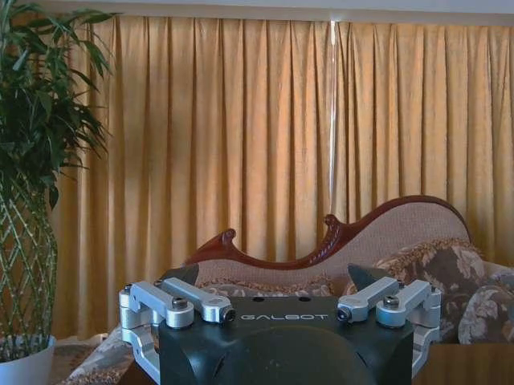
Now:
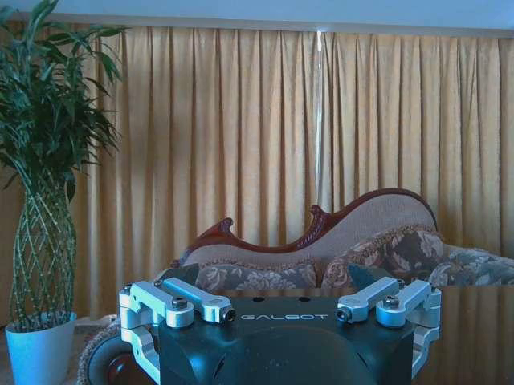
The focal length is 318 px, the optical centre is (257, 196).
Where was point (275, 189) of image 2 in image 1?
[283, 196]
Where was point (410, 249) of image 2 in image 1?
[445, 269]
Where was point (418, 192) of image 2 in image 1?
[446, 200]
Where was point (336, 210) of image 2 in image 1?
[352, 220]
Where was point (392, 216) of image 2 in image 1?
[420, 228]
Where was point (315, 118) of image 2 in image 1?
[328, 117]
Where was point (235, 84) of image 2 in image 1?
[240, 80]
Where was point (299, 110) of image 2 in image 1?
[310, 108]
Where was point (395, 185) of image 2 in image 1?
[418, 192]
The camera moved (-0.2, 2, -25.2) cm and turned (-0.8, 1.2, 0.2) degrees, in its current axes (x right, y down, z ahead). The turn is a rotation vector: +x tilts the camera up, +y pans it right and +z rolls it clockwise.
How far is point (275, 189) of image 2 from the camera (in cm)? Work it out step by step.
Same point in image 1: (283, 196)
Lens distortion: small
With the camera's turn undone = (283, 196) rotated by (0.8, -1.2, -0.2) degrees = (276, 191)
Parallax in y = 191 - 189 = 2 px, too small to triangulate
Estimated depth: about 253.5 cm
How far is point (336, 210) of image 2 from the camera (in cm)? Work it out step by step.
Same point in image 1: (352, 220)
Lens distortion: small
With the camera's turn undone = (352, 220) rotated by (0.8, -1.2, -0.2) degrees = (345, 215)
Parallax in x = 345 - 336 = 9 px, too small to triangulate
Estimated depth: about 255.9 cm
